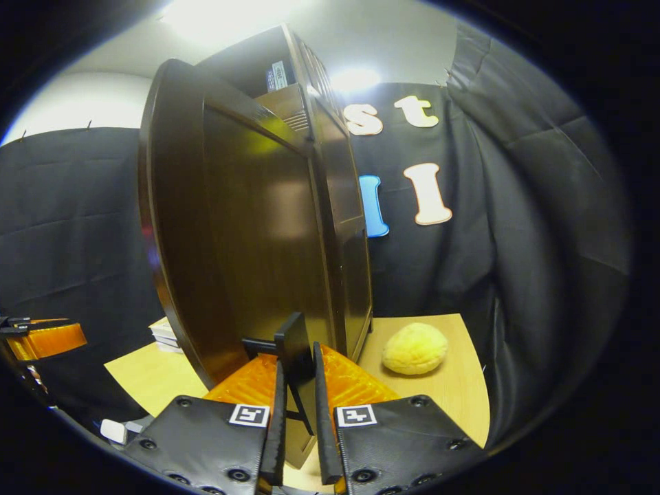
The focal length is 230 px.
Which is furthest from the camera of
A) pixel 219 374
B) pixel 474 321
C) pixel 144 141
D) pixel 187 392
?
pixel 474 321

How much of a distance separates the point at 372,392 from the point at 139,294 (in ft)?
4.755

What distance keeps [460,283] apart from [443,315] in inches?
8.80

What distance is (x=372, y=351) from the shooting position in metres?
0.629

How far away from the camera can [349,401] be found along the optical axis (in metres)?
0.074

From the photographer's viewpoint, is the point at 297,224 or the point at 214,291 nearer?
the point at 214,291

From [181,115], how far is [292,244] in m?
0.176

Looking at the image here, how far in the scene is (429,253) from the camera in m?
0.935

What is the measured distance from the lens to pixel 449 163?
34.75 inches

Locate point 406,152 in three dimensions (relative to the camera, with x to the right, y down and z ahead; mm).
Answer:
(374, -502, 919)

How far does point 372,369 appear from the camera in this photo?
20.95 inches

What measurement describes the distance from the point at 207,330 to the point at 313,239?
0.222 metres

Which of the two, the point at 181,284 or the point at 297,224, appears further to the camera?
the point at 297,224

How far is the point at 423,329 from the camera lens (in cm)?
52.2

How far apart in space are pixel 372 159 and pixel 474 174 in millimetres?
509

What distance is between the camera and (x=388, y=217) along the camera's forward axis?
950 millimetres

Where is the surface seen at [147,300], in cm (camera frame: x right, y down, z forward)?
(-109.8, 36.3, 97.3)

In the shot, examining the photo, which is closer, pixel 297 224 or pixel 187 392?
pixel 297 224

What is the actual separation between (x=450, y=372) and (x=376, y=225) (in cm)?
67.6

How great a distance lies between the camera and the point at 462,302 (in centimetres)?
91.0

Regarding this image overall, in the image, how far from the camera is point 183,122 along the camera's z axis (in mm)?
81

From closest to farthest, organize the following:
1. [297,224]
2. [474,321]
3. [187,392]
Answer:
[297,224] < [187,392] < [474,321]

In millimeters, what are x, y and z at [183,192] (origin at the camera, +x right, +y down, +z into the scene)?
(-70, -32, 88)
